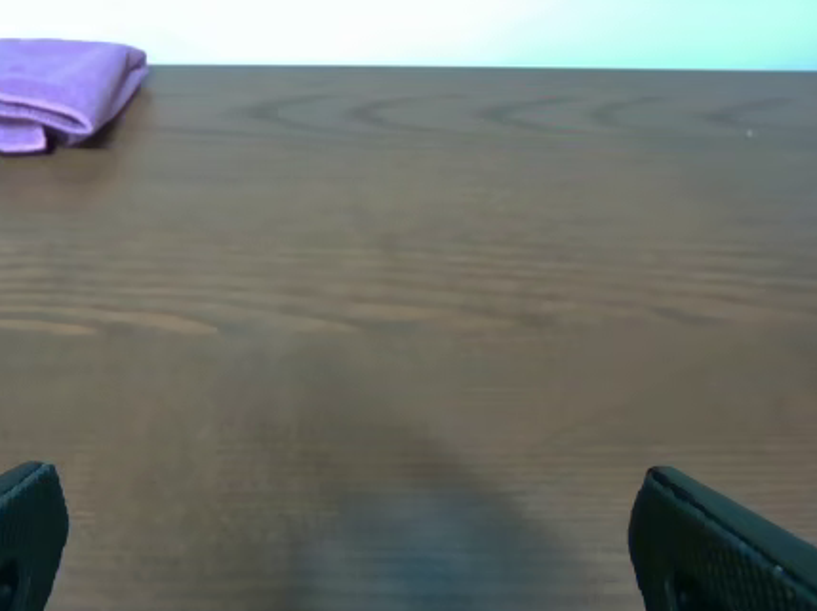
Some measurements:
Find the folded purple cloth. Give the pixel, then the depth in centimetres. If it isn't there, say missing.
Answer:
(x=37, y=92), 43 cm
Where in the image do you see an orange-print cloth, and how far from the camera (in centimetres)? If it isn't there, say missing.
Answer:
missing
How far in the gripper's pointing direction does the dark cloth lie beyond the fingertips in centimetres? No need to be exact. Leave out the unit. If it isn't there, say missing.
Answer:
missing
